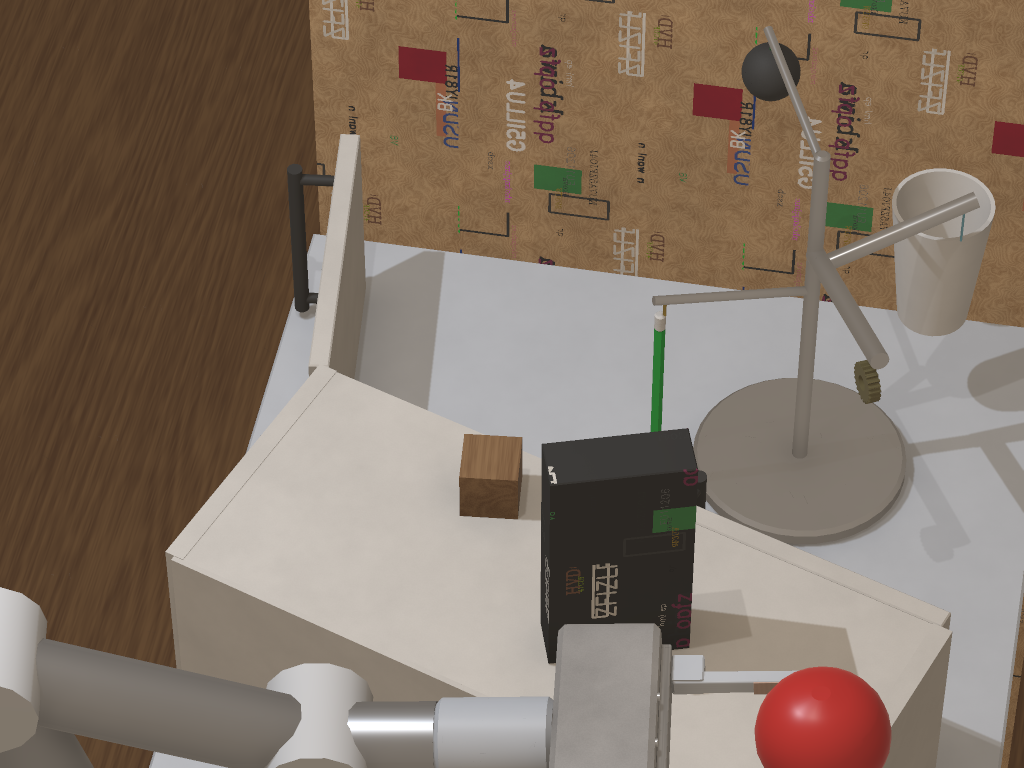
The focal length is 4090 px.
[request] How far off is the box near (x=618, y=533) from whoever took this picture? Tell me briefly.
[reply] Close to 8.2 feet.
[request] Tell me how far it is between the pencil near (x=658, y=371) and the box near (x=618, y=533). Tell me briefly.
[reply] Close to 1.0 feet.
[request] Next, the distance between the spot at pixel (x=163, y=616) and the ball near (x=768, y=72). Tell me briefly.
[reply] It comes to 4.4 feet.
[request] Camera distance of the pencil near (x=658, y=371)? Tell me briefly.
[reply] 9.1 feet from the camera.
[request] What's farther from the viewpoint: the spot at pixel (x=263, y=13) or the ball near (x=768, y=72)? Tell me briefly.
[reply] The spot at pixel (x=263, y=13) is further.
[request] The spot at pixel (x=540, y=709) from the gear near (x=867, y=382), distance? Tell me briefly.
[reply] Estimated: 1.4 feet.
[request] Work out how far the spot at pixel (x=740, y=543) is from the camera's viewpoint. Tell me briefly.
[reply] It's about 8.7 feet away.
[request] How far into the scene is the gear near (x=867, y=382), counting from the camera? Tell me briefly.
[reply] 8.7 feet, roughly.
